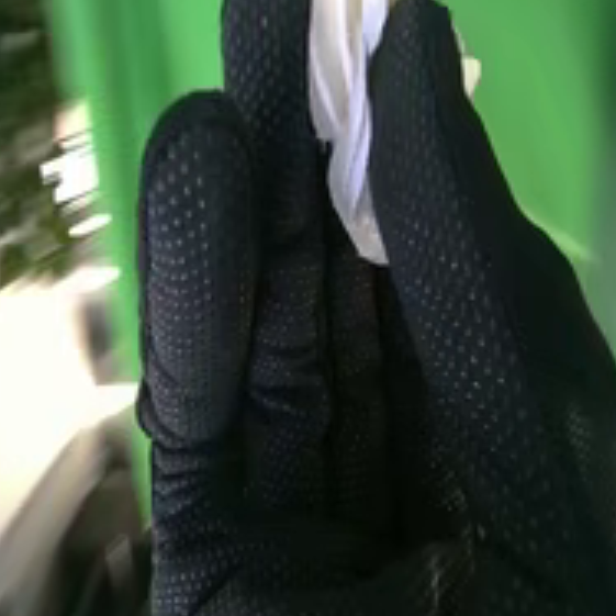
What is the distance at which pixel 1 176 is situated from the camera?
2.42m

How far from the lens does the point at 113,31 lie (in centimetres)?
108.5

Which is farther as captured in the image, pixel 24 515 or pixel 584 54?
pixel 24 515

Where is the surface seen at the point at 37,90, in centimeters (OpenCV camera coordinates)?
(-169.6, -77.0, 235.6)

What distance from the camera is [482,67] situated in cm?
102.3

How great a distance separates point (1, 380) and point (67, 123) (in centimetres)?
120.1

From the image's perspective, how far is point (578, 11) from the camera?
955 mm

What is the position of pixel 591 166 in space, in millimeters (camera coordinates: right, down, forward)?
(808, -227, 1023)

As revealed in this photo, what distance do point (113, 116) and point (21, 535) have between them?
8.796 ft

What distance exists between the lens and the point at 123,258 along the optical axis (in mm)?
1238

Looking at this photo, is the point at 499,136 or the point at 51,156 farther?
the point at 51,156

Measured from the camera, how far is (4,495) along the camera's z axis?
109.27 inches

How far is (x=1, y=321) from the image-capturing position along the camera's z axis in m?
2.72

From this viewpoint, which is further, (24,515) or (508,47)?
(24,515)

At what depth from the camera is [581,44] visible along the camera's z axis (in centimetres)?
96.9

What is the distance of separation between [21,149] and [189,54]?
1.97 m

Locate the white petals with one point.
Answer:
(340,67)

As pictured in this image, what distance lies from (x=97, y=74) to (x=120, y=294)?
40.2 cm
